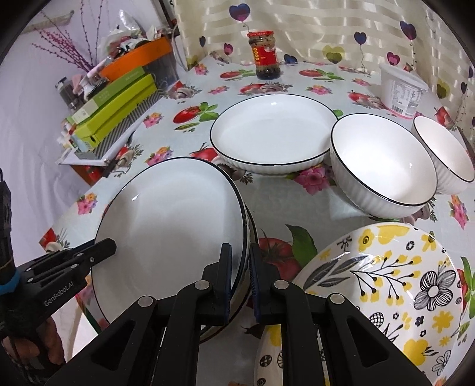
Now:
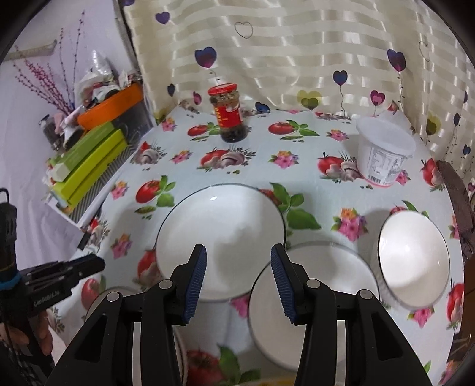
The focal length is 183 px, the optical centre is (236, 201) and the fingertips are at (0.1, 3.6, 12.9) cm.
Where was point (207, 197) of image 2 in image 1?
[262, 102]
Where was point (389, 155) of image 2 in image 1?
[407, 86]
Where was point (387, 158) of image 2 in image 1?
[406, 89]
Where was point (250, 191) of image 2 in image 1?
[299, 97]
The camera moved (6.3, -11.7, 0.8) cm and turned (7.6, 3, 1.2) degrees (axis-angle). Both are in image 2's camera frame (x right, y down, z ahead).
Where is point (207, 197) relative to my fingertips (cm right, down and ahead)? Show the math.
Same point in image 1: (262, 102)
Lens distortion: too large to triangulate
Depth by eye: about 28.1 cm
Right of the camera = (x - centre x) * depth / focal length = (207 - 236) * 28.1 / 183 = -4.5 cm
Down from the camera = (y - centre y) * depth / focal length = (197 - 201) * 28.1 / 183 = -0.6 cm
Offset = (right, down, depth) - fingertips = (-4.5, -0.6, 28.1) - (0.1, 3.6, 12.9) = (-4.6, -4.2, 15.2) cm
Would the fingertips close on that exact spot? no
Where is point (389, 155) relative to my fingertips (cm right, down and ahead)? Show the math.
Same point in image 1: (407, 86)
Lens distortion: too large to triangulate
Depth by eye: about 19.6 cm
Right of the camera: about 22.8 cm
Down from the camera: about -6.9 cm
Offset = (right, down, depth) - fingertips = (22.8, -6.9, 19.6) - (0.1, 3.6, 12.9) = (22.7, -10.5, 6.7) cm
Would the fingertips close on that exact spot? no
